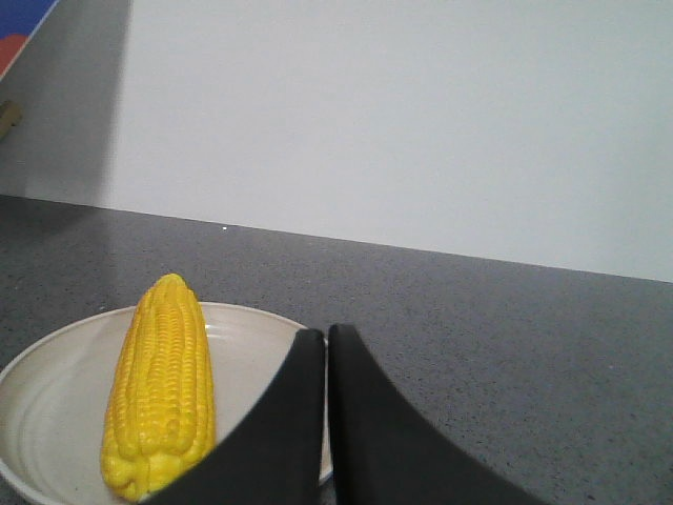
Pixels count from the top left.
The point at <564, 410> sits 35.4cm from the camera.
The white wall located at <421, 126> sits 63.3cm from the camera.
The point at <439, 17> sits 59.4cm from the camera.
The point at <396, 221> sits 67.0cm from the camera.
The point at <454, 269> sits 56.1cm from the camera.
